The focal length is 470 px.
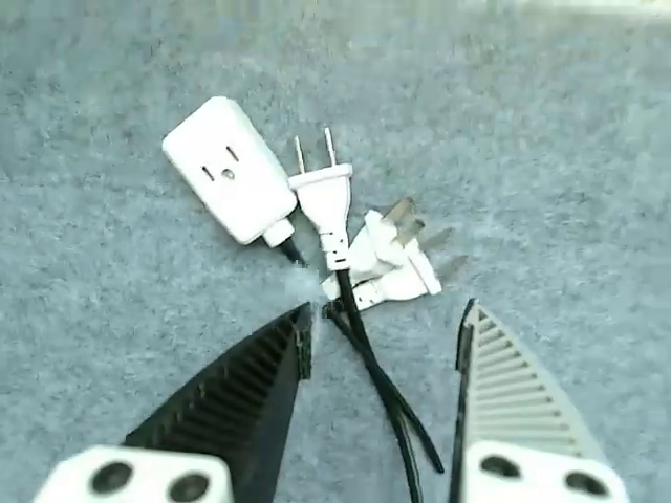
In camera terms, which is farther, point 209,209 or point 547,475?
point 209,209

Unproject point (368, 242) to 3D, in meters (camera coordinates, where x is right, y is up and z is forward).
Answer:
(0.013, 0.004, 0.181)

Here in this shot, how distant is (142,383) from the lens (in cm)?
22.3

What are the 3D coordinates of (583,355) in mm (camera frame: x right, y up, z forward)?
(104, -43, 199)

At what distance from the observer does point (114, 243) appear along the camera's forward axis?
0.676 ft

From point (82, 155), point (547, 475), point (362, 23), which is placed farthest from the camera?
point (82, 155)

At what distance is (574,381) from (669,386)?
0.128 feet

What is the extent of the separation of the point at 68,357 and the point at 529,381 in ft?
0.687

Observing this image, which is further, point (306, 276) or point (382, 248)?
point (306, 276)

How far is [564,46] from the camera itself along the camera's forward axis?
168mm

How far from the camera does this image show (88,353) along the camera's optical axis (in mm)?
222

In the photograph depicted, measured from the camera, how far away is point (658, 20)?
0.162 m

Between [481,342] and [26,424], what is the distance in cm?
23.6

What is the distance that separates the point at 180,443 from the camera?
8.1 centimetres

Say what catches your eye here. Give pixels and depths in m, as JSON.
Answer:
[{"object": "white two-prong plug", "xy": [323, 198], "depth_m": 0.179}, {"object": "white outlet block", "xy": [229, 169], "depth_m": 0.175}]

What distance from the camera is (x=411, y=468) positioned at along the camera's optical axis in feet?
0.721

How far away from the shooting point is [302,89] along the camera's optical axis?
0.592 ft

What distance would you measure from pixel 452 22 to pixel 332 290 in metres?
0.110
